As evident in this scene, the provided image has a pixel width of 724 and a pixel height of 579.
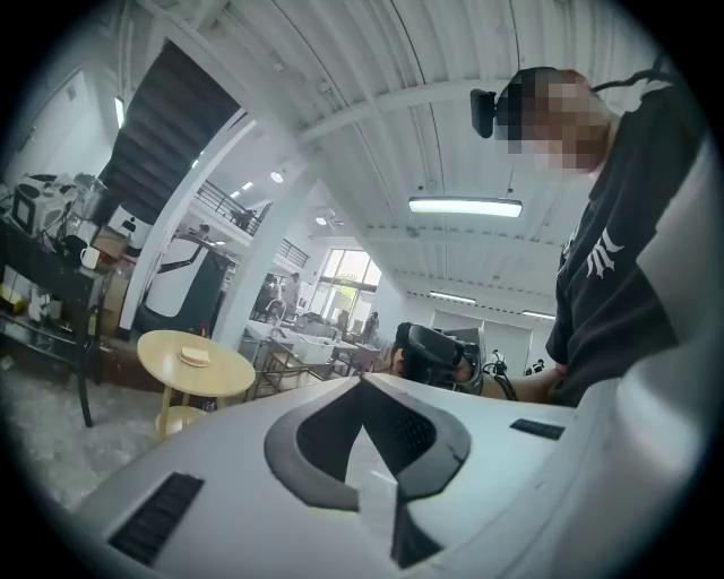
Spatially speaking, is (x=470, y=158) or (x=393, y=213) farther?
(x=393, y=213)

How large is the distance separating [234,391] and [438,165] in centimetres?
225.8

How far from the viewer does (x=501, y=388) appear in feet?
0.654

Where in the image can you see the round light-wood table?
(165, 348)

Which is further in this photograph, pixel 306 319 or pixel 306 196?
pixel 306 319

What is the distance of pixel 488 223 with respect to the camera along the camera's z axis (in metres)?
1.836

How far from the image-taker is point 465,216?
190.7cm

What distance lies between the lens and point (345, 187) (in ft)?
7.001

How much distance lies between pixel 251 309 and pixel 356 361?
93.29 inches

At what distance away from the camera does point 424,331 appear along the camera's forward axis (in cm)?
19.4

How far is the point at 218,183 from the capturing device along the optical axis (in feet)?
15.615

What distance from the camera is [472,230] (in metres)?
2.077

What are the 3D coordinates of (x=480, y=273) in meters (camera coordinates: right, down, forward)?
(2.330, -0.361, 3.006)

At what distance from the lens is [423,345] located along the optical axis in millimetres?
190

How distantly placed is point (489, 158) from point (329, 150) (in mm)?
1648

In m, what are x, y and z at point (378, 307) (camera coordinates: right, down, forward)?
(0.527, 0.537, 5.741)

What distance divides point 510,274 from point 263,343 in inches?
153.15

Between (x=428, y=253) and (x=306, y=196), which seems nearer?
(x=306, y=196)
